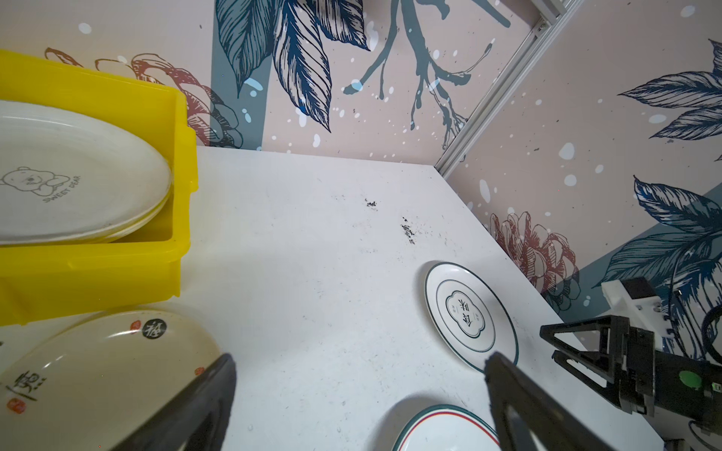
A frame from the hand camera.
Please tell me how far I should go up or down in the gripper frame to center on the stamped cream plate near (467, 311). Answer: Down by 24.4 cm
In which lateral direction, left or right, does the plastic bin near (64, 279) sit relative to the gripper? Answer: Left
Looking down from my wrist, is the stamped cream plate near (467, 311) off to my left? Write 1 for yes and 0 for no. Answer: 0
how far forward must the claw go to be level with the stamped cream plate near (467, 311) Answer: 26.6 cm
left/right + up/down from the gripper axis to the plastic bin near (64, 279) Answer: Left by 21.7 cm; down by 3.3 cm
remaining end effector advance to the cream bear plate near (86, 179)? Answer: 19.4 cm
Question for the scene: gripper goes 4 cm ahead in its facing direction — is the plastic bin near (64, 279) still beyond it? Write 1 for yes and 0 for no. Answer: 1
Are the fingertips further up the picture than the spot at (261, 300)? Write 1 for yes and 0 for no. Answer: 0
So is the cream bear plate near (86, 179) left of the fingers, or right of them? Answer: Left
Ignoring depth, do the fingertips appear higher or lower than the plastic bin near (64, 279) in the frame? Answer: Lower
